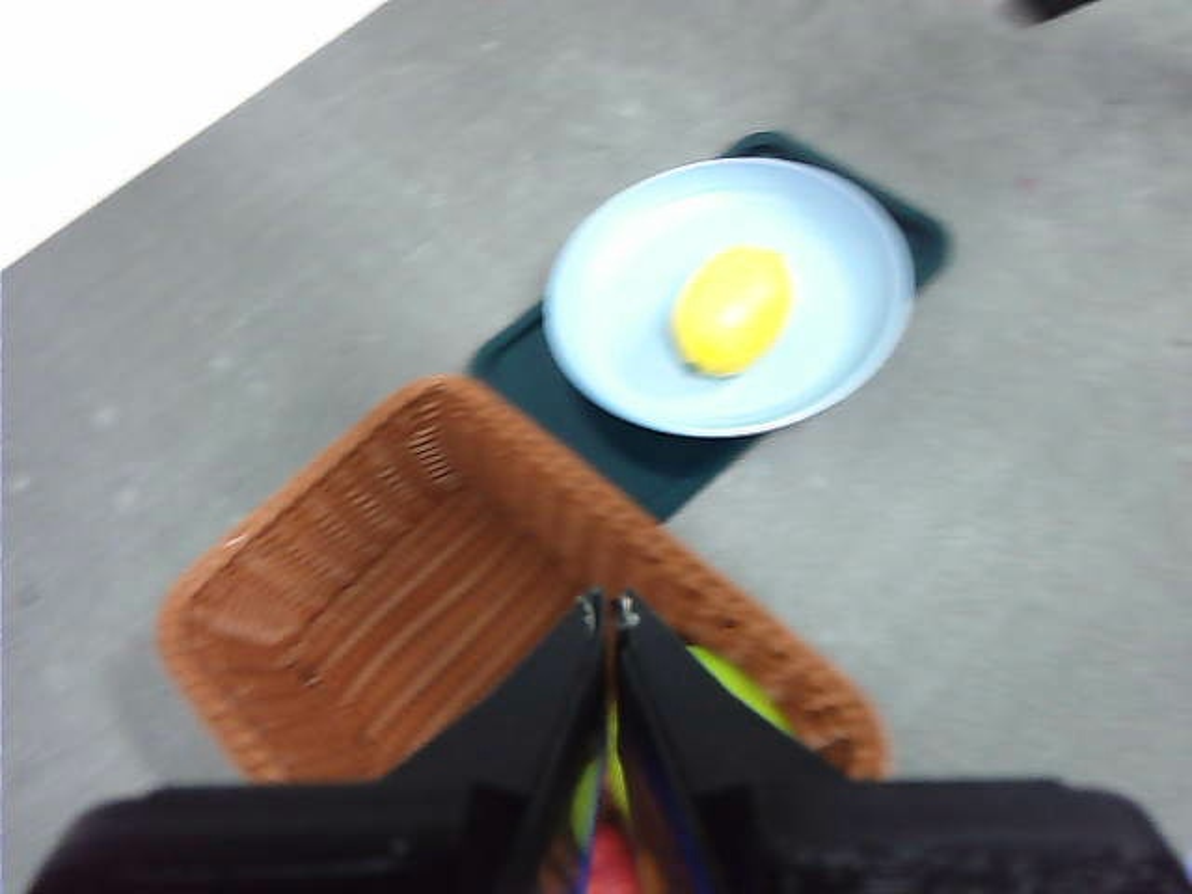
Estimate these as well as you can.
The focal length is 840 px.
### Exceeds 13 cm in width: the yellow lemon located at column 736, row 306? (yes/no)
No.

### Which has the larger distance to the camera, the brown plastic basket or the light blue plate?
The light blue plate.

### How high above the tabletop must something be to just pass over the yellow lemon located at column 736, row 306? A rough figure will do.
6 cm.

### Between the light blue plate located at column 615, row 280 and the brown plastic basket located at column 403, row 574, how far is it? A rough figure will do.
22 cm.

